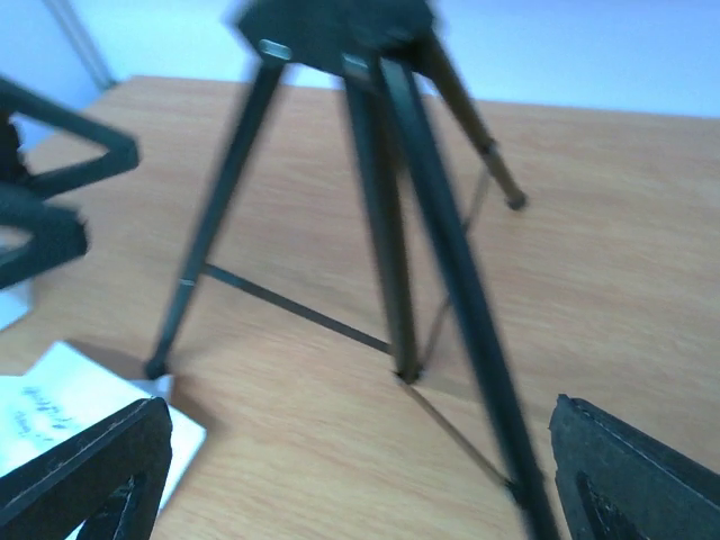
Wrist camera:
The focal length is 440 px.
Question: is the tripod legs at x=387, y=225 behind the point at x=115, y=257 depth-wise
Answer: nope

Question: the camera and the pages at x=45, y=428 more than 510 mm apart?
Answer: nope

Question: How far does the point at x=146, y=126 lie from the point of view of this shot?
Answer: It's about 642 mm away.

Question: Please identify which of the point at x=235, y=149 and the point at x=711, y=296 is nearest the camera.
Answer: The point at x=235, y=149, by the look of it.

Question: i need the depth for the point at x=713, y=160
Answer: Roughly 420 mm from the viewpoint.

Question: Please compute the straight-line distance between the tripod legs at x=387, y=225 and the pages at x=45, y=428.
Answer: roughly 299 mm

Question: Say the depth of the point at x=116, y=64.
Answer: Roughly 773 mm.

